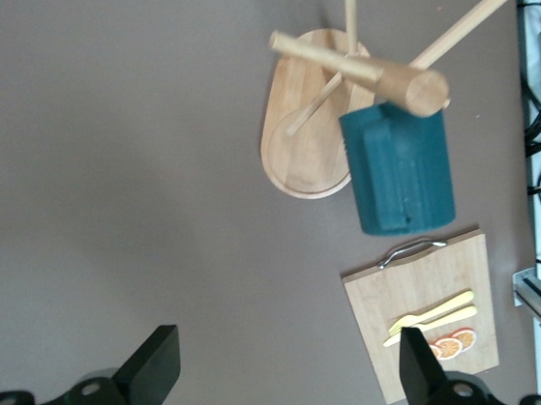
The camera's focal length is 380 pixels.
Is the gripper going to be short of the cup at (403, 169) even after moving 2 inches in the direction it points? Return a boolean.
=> True
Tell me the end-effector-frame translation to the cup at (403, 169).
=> Move the gripper 7.1 centimeters to the right, 8.0 centimeters up and 9.7 centimeters forward.
